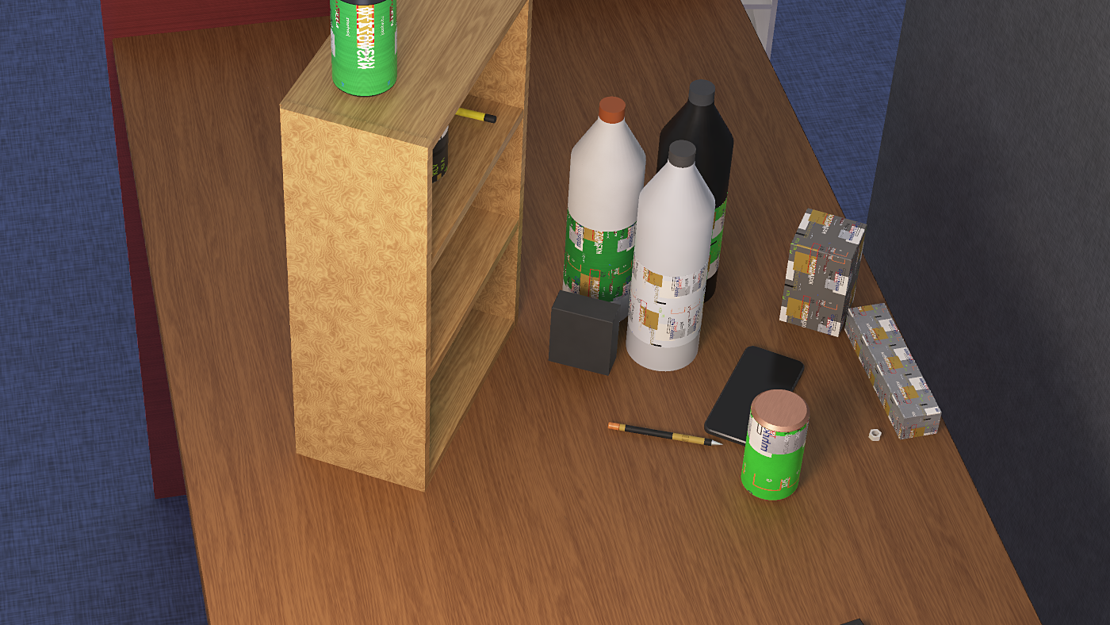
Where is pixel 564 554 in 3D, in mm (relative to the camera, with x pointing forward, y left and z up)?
(2628, -11, -269)

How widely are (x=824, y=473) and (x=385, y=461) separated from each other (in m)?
0.506

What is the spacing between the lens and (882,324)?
286.4 centimetres

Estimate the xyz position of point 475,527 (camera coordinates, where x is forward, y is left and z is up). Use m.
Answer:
(2.651, 0.089, -0.241)

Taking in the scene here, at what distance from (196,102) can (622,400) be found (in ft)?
2.541

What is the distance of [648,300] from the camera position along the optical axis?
2.772 meters

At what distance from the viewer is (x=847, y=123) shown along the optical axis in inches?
185.64

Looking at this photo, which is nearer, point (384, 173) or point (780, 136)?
point (384, 173)

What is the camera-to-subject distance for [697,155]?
2.761 metres

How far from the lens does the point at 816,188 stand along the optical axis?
122.06 inches

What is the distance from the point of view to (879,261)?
385.0 centimetres

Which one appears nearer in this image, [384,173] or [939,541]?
[384,173]

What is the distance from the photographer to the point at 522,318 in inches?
114.12

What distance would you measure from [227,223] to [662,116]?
61.2 cm

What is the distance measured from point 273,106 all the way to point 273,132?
5.3 cm

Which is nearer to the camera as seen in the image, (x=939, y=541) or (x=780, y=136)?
(x=939, y=541)

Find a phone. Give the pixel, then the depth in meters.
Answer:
(744, 388), 2.817 meters

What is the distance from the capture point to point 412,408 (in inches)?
102.32
